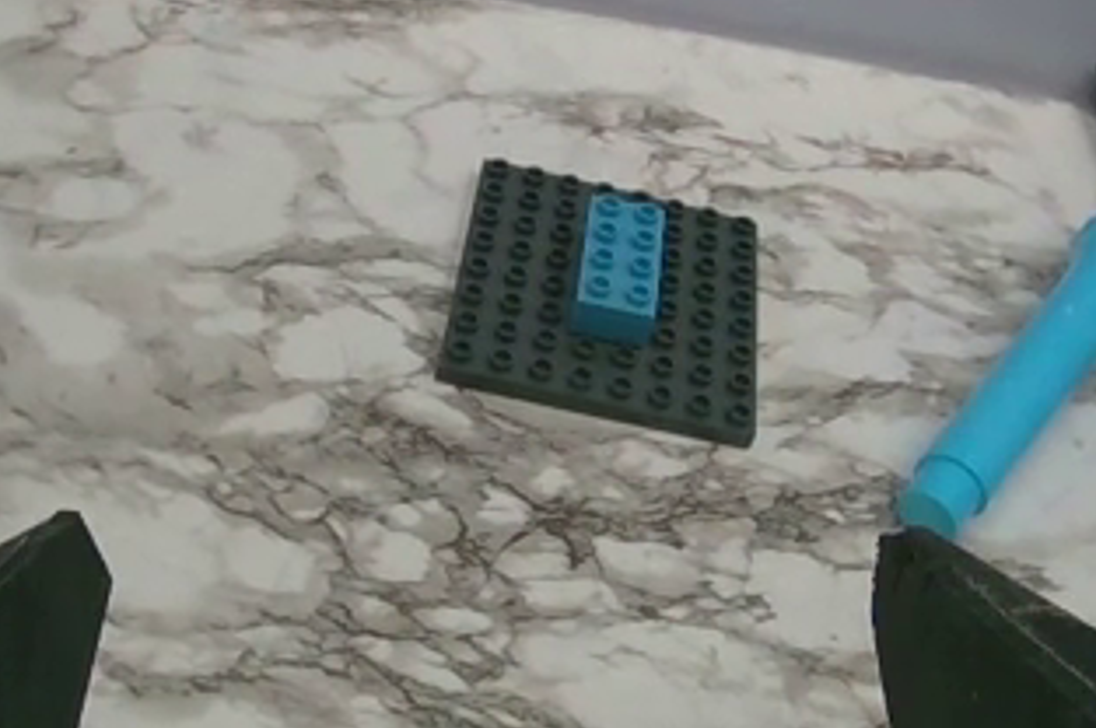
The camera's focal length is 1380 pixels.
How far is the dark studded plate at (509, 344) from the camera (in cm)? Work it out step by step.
Physical size ≈ 12.6 cm
Edges: (461, 269), (755, 333)
Size in pixels = √((755 − 461)² + (333 − 269)²) = 301 px
Distance = focal length × physical size / size in pixels = 1380 × 12.6 / 301 = 57.8 cm
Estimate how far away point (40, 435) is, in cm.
48.5
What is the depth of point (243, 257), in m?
0.559
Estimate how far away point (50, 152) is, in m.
0.576
